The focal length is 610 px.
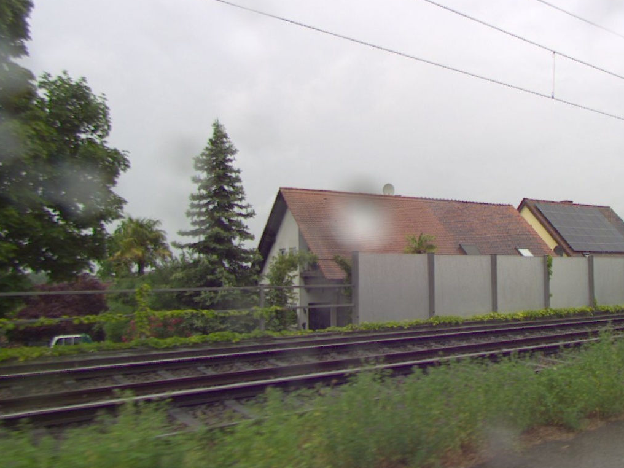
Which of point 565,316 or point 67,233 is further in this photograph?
point 565,316

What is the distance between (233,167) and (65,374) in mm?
16663

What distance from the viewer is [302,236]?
34.3 m

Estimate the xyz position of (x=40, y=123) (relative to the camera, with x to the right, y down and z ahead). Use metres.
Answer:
(-5.30, -2.07, 13.00)

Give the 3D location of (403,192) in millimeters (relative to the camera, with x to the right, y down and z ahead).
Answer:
(5889, -2521, 38419)

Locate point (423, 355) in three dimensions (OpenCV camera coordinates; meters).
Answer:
(2.07, 2.17, 11.08)

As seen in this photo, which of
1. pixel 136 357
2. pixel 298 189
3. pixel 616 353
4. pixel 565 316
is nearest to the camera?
pixel 616 353

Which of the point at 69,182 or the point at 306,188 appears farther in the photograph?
the point at 306,188

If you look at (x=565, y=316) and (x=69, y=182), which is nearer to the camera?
(x=69, y=182)

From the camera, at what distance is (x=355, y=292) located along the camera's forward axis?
1453cm

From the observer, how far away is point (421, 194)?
39.2 meters

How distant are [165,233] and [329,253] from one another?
814 centimetres

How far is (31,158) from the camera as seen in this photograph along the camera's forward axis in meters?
12.6

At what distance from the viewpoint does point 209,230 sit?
24382mm

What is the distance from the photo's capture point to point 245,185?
82.6 ft

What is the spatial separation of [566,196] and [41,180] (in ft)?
146

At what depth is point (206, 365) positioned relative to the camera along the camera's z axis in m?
10.3

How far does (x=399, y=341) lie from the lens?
12.9 m

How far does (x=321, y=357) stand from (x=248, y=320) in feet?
42.8

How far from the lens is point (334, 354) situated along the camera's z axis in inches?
451

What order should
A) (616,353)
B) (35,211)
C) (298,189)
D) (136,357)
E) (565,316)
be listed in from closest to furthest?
(616,353)
(136,357)
(35,211)
(565,316)
(298,189)

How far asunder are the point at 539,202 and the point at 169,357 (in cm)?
4012

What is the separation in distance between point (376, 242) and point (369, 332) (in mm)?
19851
